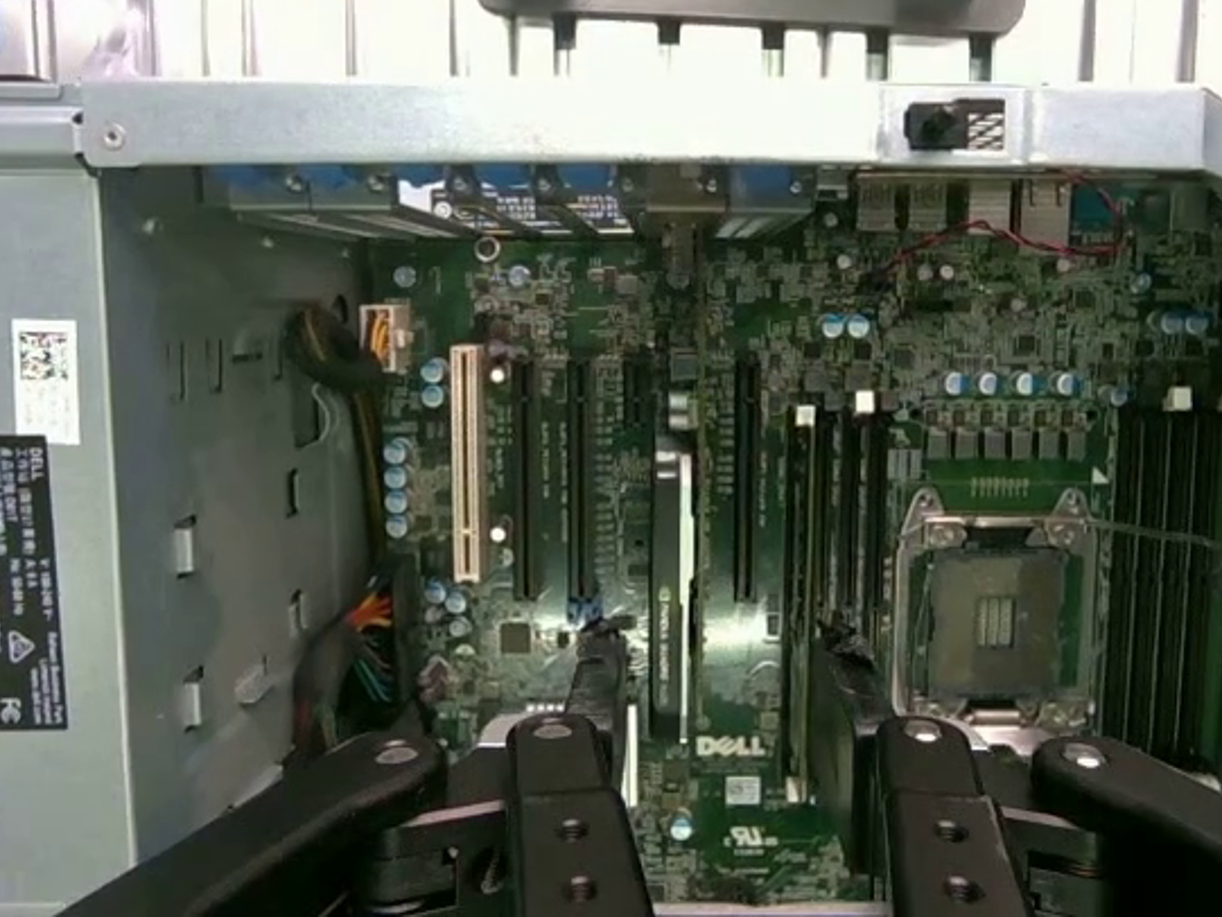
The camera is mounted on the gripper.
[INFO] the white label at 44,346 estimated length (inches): 1
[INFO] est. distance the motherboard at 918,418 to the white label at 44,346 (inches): 11
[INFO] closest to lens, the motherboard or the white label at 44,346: white label
